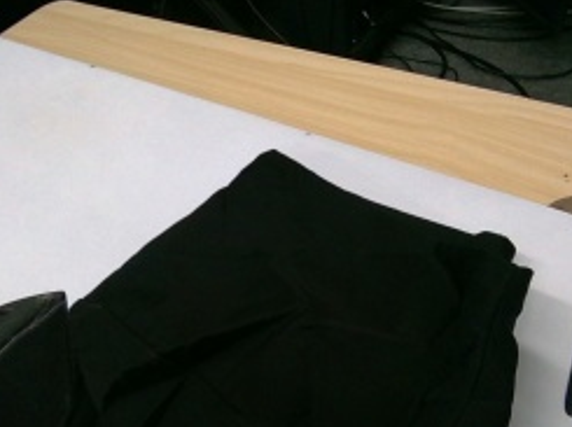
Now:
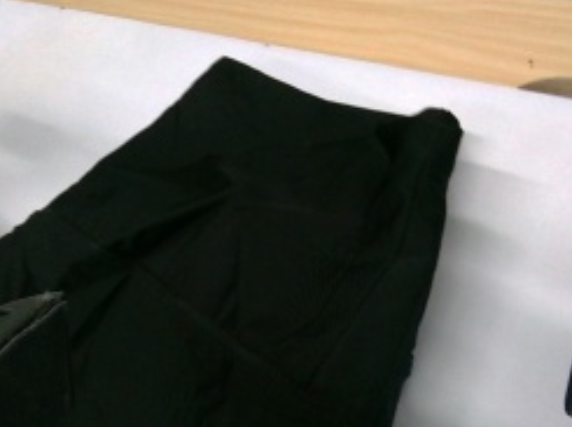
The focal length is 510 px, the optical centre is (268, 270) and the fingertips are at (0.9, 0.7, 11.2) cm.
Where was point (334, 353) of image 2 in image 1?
out of view
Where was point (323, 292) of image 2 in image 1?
out of view
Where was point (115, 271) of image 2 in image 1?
[169, 377]
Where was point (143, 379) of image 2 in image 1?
out of view
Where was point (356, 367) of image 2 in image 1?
out of view
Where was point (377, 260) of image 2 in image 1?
[452, 399]
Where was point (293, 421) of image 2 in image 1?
out of view
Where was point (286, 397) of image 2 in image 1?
out of view
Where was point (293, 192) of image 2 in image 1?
[353, 308]
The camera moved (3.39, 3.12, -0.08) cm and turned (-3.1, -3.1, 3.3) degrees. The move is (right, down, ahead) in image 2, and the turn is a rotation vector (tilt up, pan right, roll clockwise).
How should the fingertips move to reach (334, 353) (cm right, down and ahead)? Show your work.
In image 1: out of view, so can't triangulate
Estimated depth ≈ 14.5 cm
Right of the camera = (x - centre x) · depth / focal length = (334 - 268) · 14.5 / 510 = 1.9 cm
Down from the camera = (y - centre y) · depth / focal length = (353 - 270) · 14.5 / 510 = 2.4 cm
Offset = (right, down, depth) - fingertips = (1.9, 2.4, 14.5) - (0.9, 0.7, 11.2) = (1.0, 1.7, 3.3) cm
Between the fingers? no
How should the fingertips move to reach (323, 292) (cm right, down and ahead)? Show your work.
In image 1: out of view, so can't triangulate
Estimated depth ≈ 15.6 cm
Right of the camera = (x - centre x) · depth / focal length = (323 - 268) · 15.6 / 510 = 1.7 cm
Down from the camera = (y - centre y) · depth / focal length = (292 - 270) · 15.6 / 510 = 0.7 cm
Offset = (right, down, depth) - fingertips = (1.7, 0.7, 15.6) - (0.9, 0.7, 11.2) = (0.8, 0.0, 4.4) cm
Between the fingers? no
